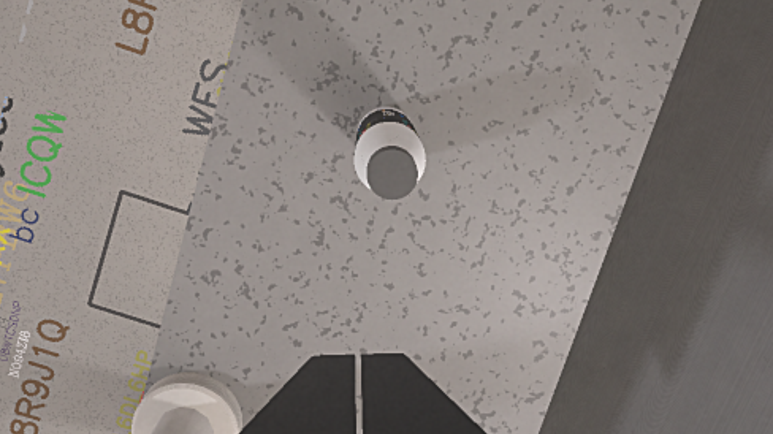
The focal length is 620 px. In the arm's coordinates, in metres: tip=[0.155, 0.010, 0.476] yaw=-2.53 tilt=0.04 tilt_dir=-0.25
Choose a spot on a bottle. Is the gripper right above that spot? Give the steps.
Bottle: pixel (388, 157)
Spot straight below the gripper: (366, 100)
Error right in the picture: about 0.013 m
Error up in the picture: about -0.019 m
Picture right, in the arm's axes = (cos(yaw), sin(yaw)) = (cos(-2.53), sin(-2.53)) = (-0.819, -0.574)
Picture up, in the arm's axes = (-sin(yaw), cos(yaw)) = (0.574, -0.819)
Move = error right * picture right + error up * picture up = 0.013 * (-0.819, -0.574) + (-0.019) * (0.574, -0.819) = (-0.022, 0.008) m
New position = tip + move = (0.155, 0.010) + (-0.022, 0.008) = (0.133, 0.018) m
Distance to move = sqrt((-0.022)^2 + 0.008^2) = 0.023 m
Lined up (within 0.02 m)? 0.023 >= 0.02, so no
